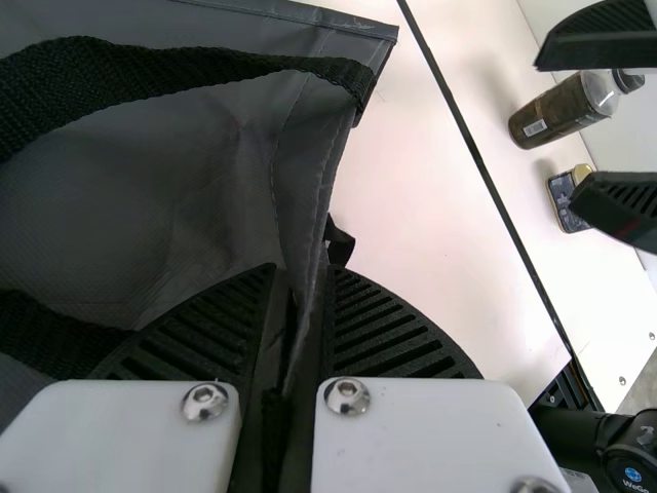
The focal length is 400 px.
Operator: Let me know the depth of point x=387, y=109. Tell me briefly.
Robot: Depth: 497 mm.
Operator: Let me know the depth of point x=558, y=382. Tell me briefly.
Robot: Depth: 533 mm.
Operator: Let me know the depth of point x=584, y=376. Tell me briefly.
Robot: Depth: 564 mm.
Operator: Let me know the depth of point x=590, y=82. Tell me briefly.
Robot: Depth: 494 mm.
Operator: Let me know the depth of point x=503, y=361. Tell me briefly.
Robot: Depth: 492 mm.
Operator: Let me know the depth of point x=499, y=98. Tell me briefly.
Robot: Depth: 621 mm.
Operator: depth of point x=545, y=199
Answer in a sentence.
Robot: I'd say 617 mm.
